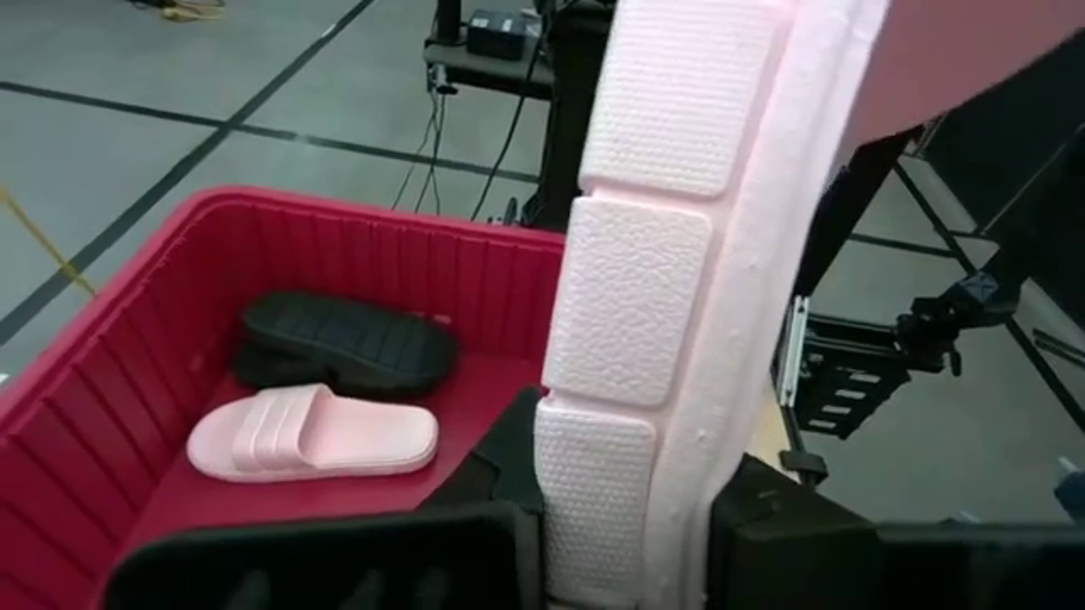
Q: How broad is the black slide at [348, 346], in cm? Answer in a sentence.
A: The black slide at [348, 346] has a width of 11.0 centimetres.
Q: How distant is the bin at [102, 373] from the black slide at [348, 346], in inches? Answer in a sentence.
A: The actual distance between the black slide at [348, 346] and the bin at [102, 373] is close to 8.5 inches.
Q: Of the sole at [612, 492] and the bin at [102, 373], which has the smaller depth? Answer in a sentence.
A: Between the sole at [612, 492] and the bin at [102, 373], the one closer to the camera is the sole.
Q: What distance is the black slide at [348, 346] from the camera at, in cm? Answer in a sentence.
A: The black slide at [348, 346] sits 60.6 centimetres from the camera.
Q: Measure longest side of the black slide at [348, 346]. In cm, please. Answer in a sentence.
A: The maximum extent of the black slide at [348, 346] is roughly 24.0 centimetres.
